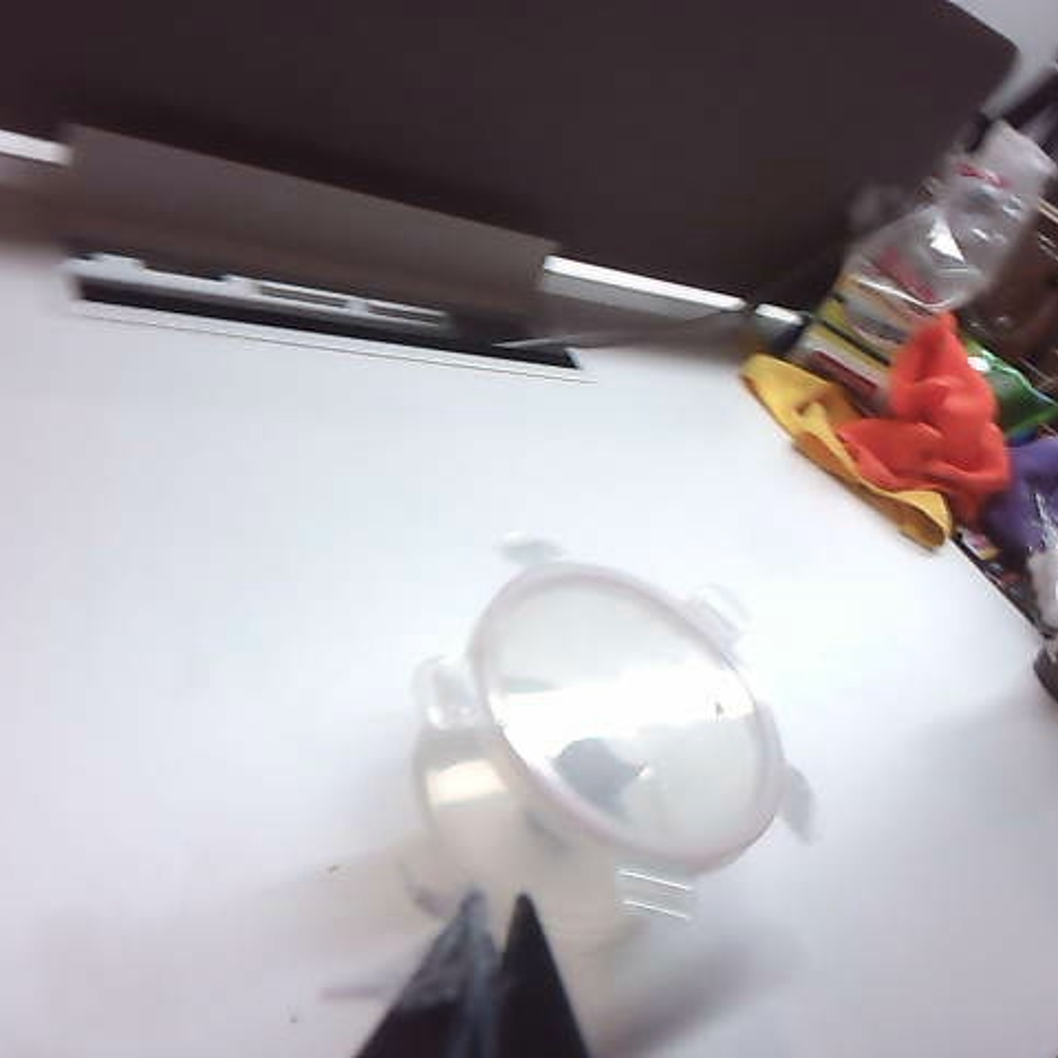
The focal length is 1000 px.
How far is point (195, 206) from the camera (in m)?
0.645
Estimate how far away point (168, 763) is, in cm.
40.1
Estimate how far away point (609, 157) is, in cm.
80.2
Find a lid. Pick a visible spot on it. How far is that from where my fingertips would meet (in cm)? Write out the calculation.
Where the fingertips would meet: pixel (500, 932), depth ≈ 9.5 cm
Lid: pixel (631, 721), depth ≈ 46.4 cm
Forward = object depth - fingertip depth = 46.4 - 9.5 = 36.9 cm
Right of the fingertips ≈ 2.5 cm
Down from the fingertips ≈ 5.0 cm
Total distance = √(forward² + right² + down²) = √(36.9² + 2.5² + 5.0²) = 37.3 cm
